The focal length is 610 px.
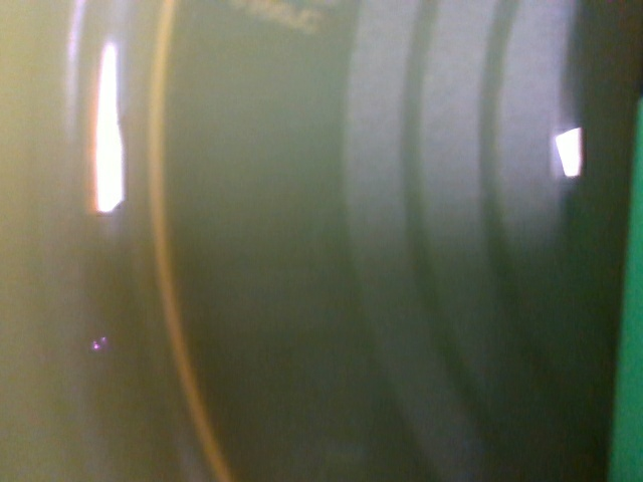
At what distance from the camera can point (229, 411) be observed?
0.191 feet

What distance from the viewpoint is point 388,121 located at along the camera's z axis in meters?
0.06

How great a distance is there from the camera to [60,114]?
57 millimetres

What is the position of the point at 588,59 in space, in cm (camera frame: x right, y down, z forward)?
(2.5, -1.7, 5.7)

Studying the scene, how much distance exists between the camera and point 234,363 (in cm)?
5.8

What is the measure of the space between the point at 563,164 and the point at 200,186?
1.34 inches

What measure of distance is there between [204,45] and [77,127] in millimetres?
14

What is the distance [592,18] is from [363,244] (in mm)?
30

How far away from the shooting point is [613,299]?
57 mm

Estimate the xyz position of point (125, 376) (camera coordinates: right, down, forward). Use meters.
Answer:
(-0.018, 0.012, 0.057)

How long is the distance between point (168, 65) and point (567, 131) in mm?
38

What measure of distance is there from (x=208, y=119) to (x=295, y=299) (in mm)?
19

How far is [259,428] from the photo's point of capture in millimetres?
58

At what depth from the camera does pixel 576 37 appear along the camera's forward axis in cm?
5.7

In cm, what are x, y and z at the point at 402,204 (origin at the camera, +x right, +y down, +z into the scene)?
(0.8, -0.4, 5.8)

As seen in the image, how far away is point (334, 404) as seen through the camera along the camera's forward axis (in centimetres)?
5.8

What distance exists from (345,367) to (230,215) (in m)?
0.02

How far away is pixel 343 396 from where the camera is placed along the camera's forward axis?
0.06 meters
